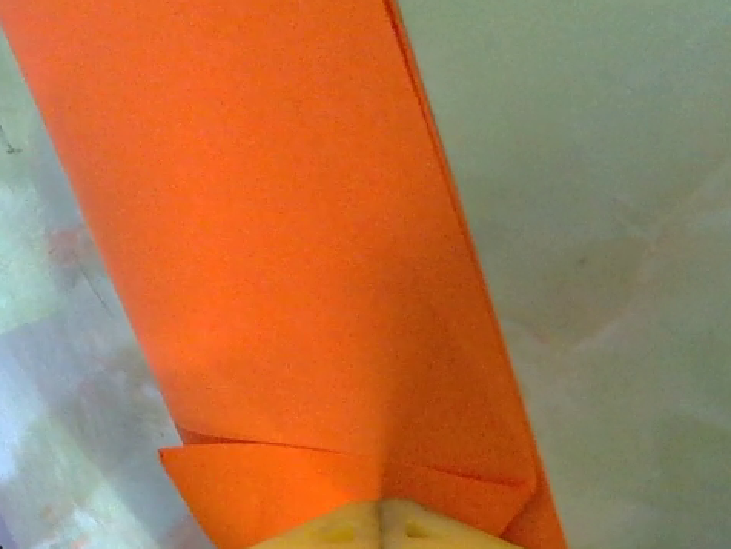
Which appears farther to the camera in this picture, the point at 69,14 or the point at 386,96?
the point at 69,14

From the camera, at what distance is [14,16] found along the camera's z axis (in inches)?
4.84

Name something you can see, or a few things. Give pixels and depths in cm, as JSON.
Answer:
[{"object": "layered paper", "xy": [274, 203], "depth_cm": 8.6}]

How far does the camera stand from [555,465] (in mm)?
67

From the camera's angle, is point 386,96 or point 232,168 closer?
point 386,96

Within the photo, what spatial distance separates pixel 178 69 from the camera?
0.091m

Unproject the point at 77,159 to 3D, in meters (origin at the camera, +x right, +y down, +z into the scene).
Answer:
(-0.061, -0.024, 0.128)

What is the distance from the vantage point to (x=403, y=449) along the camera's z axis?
8.4 cm

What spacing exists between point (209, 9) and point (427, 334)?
0.172ft

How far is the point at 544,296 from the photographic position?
61mm

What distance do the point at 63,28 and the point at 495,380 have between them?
10.0cm

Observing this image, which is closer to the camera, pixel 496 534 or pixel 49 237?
pixel 496 534

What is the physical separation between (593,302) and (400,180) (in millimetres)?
25

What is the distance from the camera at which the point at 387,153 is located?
6.9 centimetres

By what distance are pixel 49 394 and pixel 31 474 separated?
0.459ft

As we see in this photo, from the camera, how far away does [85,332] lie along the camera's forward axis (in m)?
0.175

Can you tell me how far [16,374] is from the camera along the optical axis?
0.897 ft

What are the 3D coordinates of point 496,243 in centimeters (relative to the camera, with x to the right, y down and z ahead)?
(1.4, -0.3, 6.3)
